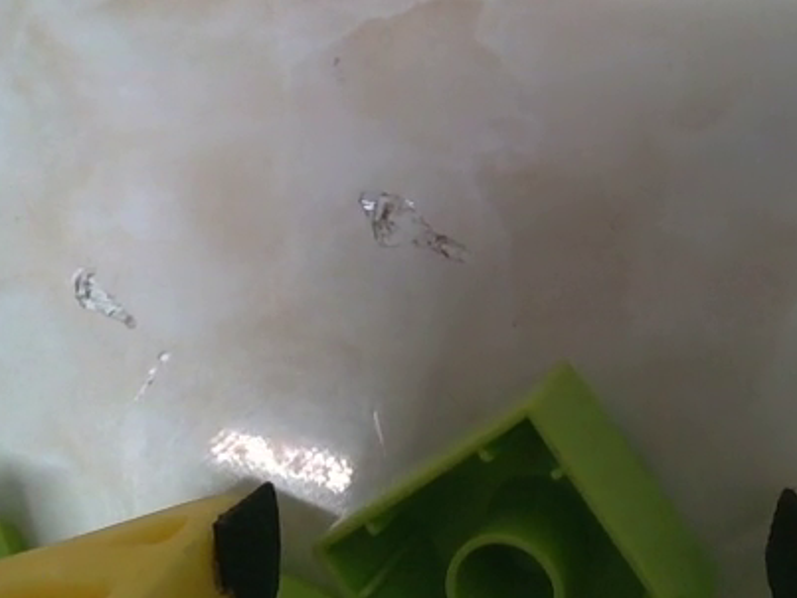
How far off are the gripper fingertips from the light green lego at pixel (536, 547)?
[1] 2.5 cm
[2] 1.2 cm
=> 2
